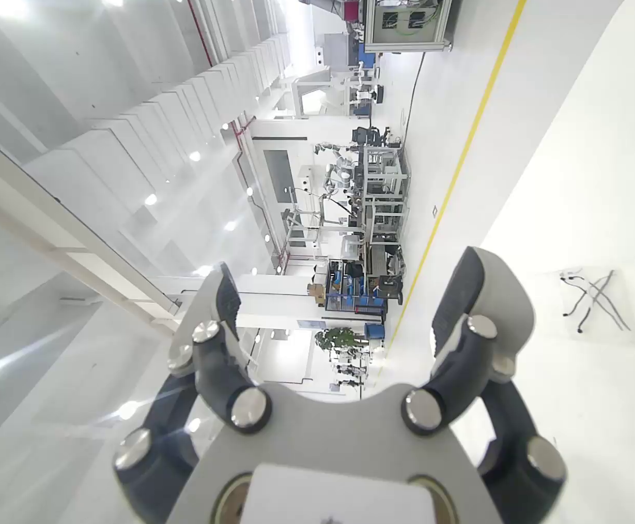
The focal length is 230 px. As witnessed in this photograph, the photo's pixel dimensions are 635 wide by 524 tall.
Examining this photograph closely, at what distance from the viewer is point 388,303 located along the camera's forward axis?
17.703 ft

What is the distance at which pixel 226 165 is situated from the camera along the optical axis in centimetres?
545.6

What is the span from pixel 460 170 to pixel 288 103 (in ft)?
19.039

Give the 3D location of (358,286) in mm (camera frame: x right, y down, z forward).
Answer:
(981, 536, 5342)

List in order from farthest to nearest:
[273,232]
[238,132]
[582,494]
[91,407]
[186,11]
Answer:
[273,232], [238,132], [91,407], [186,11], [582,494]

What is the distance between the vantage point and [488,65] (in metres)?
1.526

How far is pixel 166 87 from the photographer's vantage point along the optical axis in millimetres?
3873

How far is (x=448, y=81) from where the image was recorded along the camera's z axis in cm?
218.4

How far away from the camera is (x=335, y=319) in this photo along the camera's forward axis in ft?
18.569

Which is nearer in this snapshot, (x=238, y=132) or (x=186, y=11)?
(x=186, y=11)

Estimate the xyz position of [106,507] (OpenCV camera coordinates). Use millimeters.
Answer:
(-3141, 3678, 4047)

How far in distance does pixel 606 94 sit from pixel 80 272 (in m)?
5.999

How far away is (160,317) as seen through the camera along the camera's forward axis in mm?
5598

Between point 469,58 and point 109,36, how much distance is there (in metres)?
4.367

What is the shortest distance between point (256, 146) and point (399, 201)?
182.25 inches

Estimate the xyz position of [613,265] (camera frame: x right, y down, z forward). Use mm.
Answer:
(365, 5, 249)

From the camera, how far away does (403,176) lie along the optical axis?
12.060 feet

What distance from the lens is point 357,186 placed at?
4.155m

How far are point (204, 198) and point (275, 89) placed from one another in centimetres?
337.8

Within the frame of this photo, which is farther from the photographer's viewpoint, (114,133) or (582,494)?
(114,133)

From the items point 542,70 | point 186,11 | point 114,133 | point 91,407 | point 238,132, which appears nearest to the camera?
point 542,70

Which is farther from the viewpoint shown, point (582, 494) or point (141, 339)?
point (141, 339)

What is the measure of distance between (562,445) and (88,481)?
600.3 centimetres
